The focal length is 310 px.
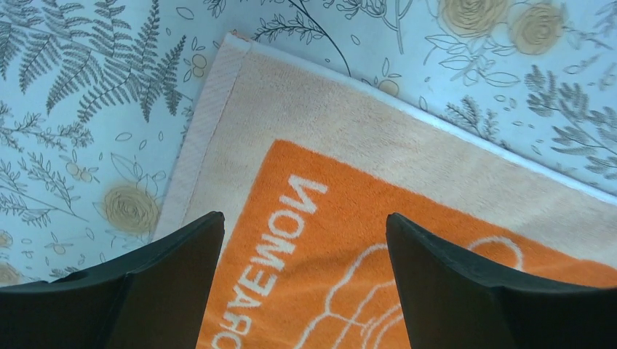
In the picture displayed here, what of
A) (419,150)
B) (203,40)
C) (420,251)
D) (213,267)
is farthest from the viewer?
(419,150)

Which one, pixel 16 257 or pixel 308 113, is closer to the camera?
pixel 308 113

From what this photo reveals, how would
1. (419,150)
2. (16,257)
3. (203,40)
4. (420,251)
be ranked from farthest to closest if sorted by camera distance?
(16,257)
(419,150)
(203,40)
(420,251)

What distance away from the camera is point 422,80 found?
0.626 feet

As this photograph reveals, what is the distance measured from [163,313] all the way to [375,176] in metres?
0.16

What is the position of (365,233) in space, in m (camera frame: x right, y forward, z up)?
(0.041, 0.230, -0.041)

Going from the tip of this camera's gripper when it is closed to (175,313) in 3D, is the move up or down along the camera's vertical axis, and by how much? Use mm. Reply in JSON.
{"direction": "down", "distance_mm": 22}

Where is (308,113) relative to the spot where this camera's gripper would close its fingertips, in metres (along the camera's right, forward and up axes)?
(0.002, 0.051, 0.061)

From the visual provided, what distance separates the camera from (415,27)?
0.589ft

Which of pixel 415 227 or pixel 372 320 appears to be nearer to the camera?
pixel 415 227

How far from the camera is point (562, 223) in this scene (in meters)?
0.23

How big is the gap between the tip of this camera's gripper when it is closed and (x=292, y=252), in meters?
0.10

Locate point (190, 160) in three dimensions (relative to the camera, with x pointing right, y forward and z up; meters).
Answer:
(-0.083, 0.216, 0.012)

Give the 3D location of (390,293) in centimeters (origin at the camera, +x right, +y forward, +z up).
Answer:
(6.5, 25.1, -9.4)

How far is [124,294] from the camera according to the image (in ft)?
0.23

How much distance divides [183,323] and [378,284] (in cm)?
17.8

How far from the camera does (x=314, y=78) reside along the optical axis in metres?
0.19

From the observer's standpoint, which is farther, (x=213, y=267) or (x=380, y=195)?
(x=380, y=195)

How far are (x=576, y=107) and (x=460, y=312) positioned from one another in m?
0.19

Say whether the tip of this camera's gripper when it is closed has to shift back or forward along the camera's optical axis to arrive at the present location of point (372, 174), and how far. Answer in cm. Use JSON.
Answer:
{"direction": "forward", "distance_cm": 6.5}

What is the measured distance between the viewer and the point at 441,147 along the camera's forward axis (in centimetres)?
20.6

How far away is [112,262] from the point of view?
0.09 metres

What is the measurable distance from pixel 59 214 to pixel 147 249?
7.92 inches

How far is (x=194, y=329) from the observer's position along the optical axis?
0.371 ft

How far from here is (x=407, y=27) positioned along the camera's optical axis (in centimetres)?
18.0

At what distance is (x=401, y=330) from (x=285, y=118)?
0.21m
